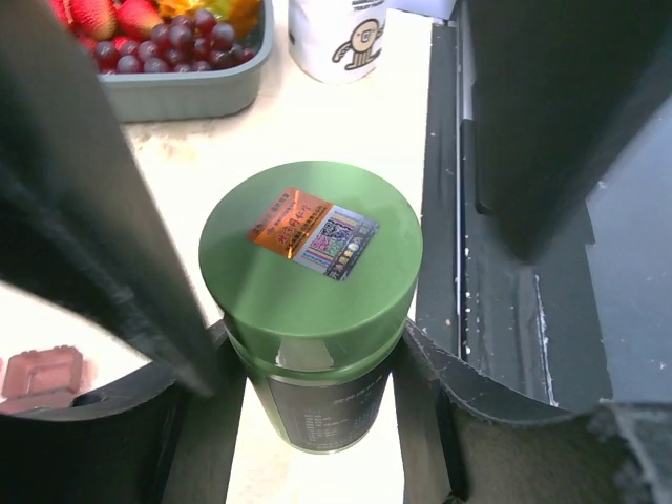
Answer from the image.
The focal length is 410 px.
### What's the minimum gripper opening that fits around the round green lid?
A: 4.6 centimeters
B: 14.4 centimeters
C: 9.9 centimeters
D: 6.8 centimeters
A

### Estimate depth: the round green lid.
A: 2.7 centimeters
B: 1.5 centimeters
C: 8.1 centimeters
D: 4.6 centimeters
C

